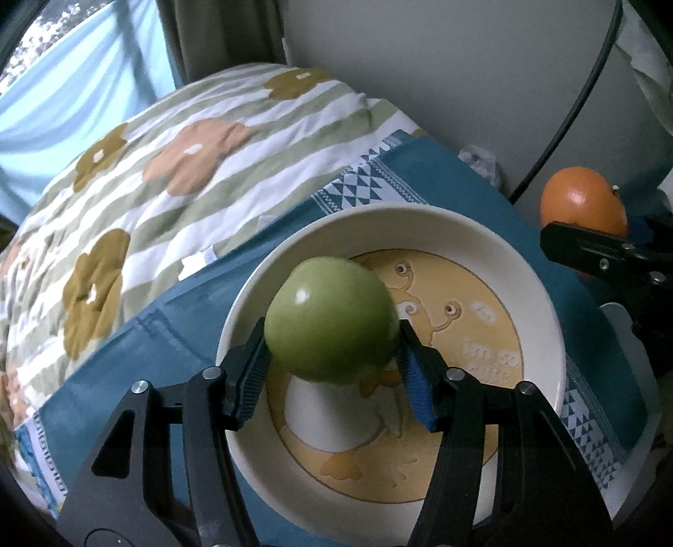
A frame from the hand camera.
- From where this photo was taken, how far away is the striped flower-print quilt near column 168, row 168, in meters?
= 0.484
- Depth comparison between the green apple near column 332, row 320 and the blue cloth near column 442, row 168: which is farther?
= blue cloth
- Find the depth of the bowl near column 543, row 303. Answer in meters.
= 0.121
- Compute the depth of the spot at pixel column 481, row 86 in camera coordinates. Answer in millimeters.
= 480
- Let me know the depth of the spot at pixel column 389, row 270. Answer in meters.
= 0.161
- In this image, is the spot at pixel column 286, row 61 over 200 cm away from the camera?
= No
